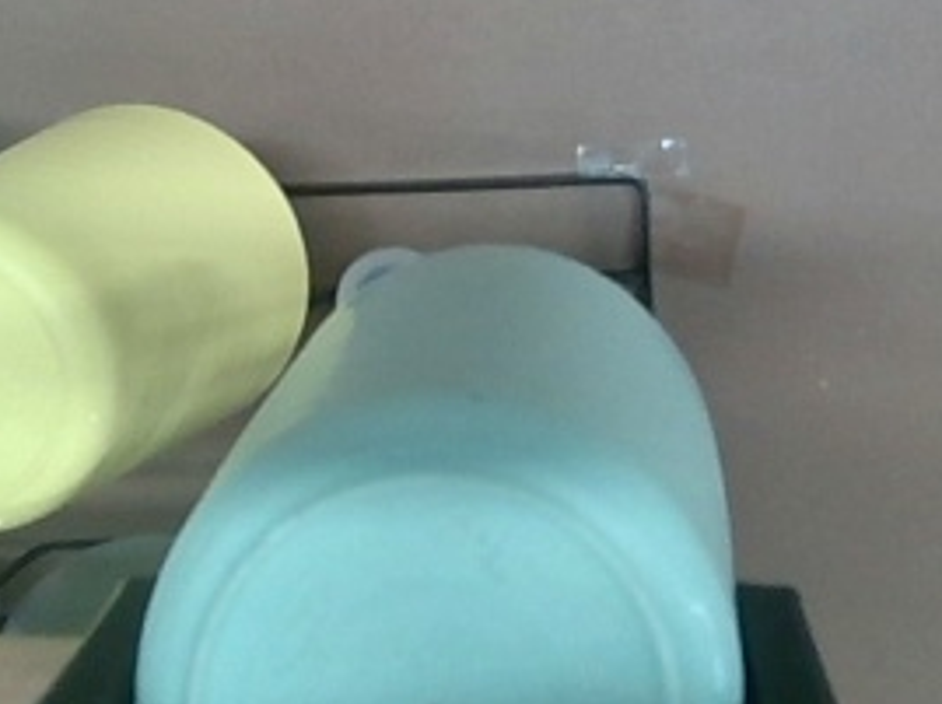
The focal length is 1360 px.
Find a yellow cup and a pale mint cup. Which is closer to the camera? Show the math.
Yellow cup: pixel (85, 299), depth ≈ 23.0 cm
Pale mint cup: pixel (446, 674), depth ≈ 12.3 cm
Comparison: 12.3 < 23.0
Closer to the camera: pale mint cup
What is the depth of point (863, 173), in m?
0.371
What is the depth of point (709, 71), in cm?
37.2
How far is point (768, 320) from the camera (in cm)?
37.7
